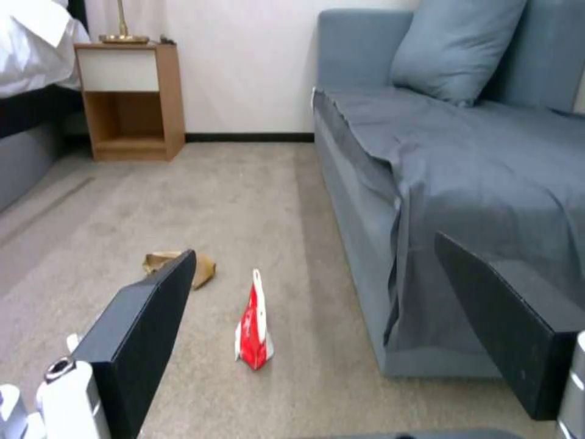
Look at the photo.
Could you work out the distance between the surface at <90, 219> and the surface at <122, 82>?
Options: 0.648 m | 0.360 m
=> 0.648 m
Which is farther from the spot the photo was taken from, the surface at <64, 106> or the surface at <200, 414>?
Options: the surface at <200, 414> | the surface at <64, 106>
=> the surface at <64, 106>
What margin of depth does the surface at <4, 147> have over the surface at <546, 47>?
Options: 0.177 m | 0.287 m
=> 0.177 m
What's the depth to the surface at <448, 214>?
Options: 0.606 m | 0.414 m | 0.283 m
=> 0.414 m
How distant is the surface at <546, 47> from the surface at <448, 214>?
Options: 5.077 m | 1.594 m | 0.893 m | 2.844 m
=> 0.893 m
Find the distance between the surface at <122, 82> and the camera.
Options: 3.156 m | 1.463 m
=> 1.463 m
